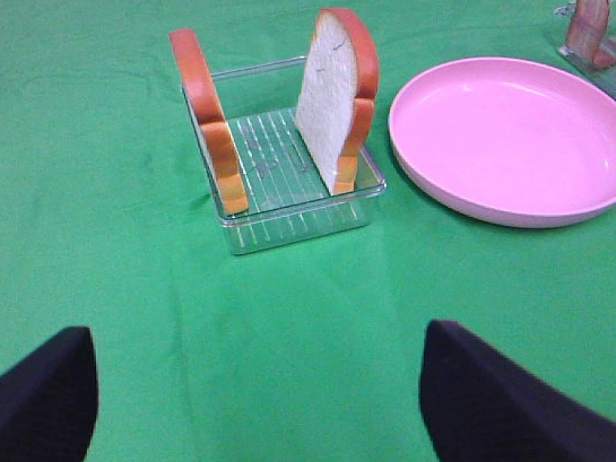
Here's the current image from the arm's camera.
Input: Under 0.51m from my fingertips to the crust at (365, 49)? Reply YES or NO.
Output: YES
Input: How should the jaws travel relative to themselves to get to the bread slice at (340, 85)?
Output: 0.069m right, 0.015m up, 0.330m forward
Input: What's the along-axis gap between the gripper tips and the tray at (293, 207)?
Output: 0.292m
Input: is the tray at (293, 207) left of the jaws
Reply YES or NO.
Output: NO
